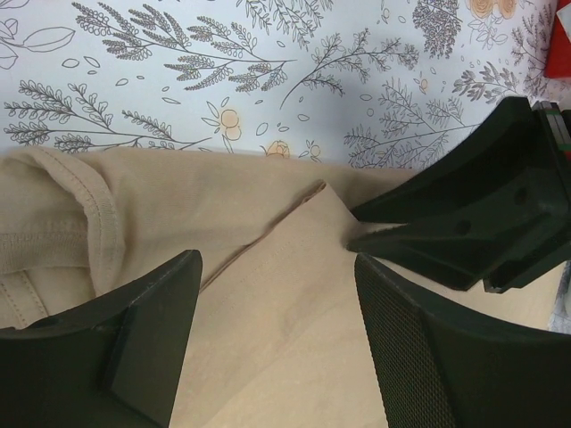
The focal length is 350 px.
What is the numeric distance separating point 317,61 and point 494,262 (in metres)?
0.156

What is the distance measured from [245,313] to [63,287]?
0.335 feet

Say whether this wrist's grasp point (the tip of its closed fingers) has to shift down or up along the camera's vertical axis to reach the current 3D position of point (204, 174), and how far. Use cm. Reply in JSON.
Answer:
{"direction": "up", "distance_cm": 4.1}

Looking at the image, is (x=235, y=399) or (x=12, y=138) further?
(x=235, y=399)

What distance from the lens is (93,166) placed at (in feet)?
0.523

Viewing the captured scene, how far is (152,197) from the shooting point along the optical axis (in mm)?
174

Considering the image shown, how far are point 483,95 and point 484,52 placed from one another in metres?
0.037

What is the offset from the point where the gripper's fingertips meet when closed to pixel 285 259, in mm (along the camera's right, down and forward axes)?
(6, 9, 78)

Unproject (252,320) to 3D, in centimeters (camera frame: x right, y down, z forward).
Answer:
(-1.7, 6.5, 22.2)

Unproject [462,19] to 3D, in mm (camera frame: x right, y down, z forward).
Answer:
(151, -162, 283)

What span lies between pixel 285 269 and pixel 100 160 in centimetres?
12.6

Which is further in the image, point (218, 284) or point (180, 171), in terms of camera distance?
point (218, 284)

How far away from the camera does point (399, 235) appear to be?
20.9cm

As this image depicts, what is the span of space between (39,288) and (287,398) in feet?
0.615

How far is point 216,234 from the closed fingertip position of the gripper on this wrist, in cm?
6.1

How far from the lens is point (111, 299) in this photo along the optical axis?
9.2cm

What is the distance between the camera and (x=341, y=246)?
0.799 feet

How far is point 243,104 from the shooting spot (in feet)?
0.652

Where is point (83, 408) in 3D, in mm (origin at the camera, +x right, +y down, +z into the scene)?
(-38, 37, 66)

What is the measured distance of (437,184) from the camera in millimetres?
205

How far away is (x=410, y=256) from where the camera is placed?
22.8cm

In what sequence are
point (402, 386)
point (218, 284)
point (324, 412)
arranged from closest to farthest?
point (402, 386)
point (218, 284)
point (324, 412)

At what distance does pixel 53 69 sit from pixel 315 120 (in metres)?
0.144

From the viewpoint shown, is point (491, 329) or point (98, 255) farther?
point (98, 255)

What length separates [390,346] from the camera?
3.99 inches

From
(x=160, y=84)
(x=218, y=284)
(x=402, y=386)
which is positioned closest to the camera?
(x=402, y=386)

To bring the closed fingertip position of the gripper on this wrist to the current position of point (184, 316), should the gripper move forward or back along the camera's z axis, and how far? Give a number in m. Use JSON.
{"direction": "back", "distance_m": 0.023}
